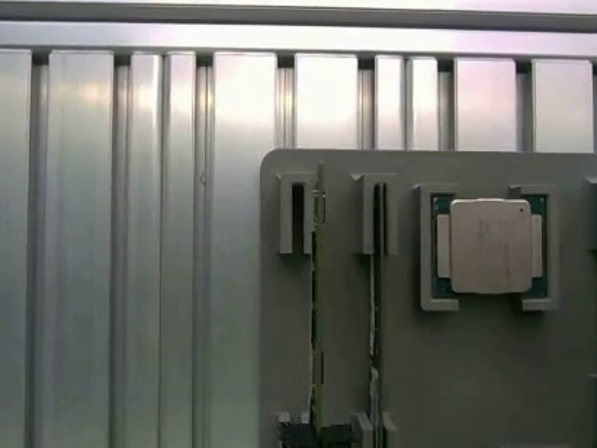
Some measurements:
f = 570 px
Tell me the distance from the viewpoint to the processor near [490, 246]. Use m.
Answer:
roughly 0.261 m
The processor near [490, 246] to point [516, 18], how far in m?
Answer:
roughly 0.121 m
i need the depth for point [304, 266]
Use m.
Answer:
roughly 0.269 m
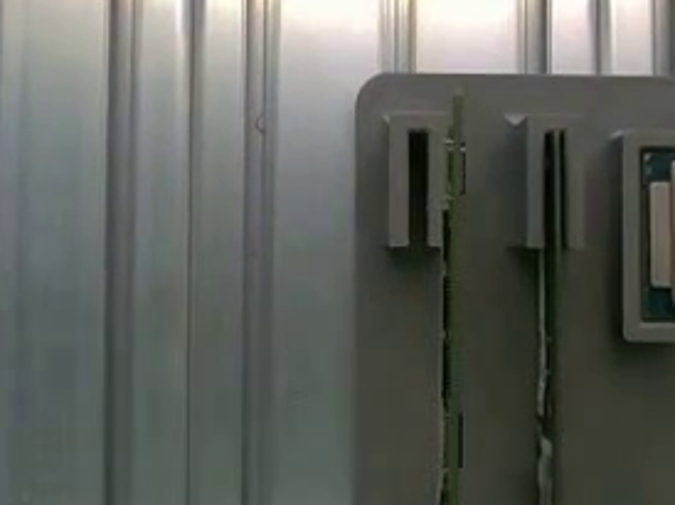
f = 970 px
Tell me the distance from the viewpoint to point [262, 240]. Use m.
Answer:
roughly 0.284 m
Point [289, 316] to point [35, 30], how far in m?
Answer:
roughly 0.111 m
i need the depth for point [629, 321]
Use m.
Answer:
roughly 0.261 m
